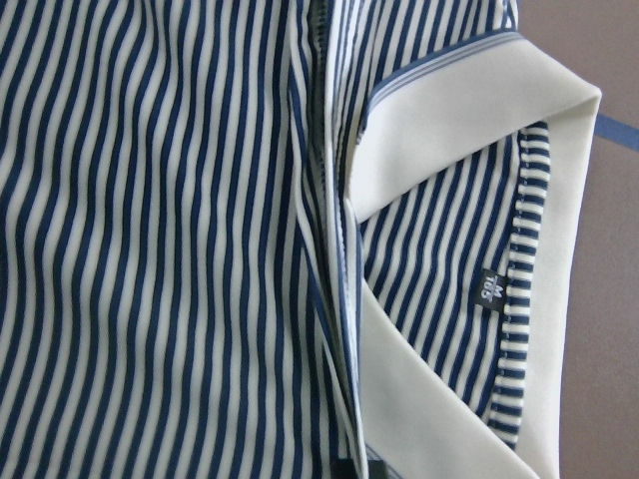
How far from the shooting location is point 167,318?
0.527ft

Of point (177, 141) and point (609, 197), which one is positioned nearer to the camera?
point (177, 141)

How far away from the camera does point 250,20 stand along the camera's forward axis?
6.85 inches

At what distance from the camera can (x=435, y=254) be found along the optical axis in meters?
0.180

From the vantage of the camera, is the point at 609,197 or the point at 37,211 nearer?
the point at 37,211

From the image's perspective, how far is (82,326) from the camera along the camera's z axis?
0.159 metres

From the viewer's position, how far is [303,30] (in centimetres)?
17.4

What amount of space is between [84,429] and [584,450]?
19.0 cm

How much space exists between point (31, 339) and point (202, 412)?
0.064 meters

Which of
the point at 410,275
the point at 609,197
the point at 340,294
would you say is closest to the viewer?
the point at 340,294

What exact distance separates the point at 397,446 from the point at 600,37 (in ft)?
0.643

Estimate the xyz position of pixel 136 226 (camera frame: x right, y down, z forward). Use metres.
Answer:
(-0.066, -0.004, 0.164)

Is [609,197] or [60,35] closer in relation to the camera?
[60,35]

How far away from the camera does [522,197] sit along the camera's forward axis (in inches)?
7.23

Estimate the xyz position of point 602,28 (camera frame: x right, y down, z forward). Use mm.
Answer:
(127, -94, 207)

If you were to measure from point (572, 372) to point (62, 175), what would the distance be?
210mm

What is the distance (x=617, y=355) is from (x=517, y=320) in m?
0.053

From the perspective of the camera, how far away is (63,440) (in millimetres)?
156

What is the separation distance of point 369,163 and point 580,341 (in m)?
0.115

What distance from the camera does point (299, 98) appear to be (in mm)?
170

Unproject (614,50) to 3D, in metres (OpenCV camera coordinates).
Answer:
(0.132, -0.085, 0.207)

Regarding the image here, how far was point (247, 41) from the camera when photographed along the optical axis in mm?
173

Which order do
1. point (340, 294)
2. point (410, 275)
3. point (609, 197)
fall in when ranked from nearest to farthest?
point (340, 294), point (410, 275), point (609, 197)
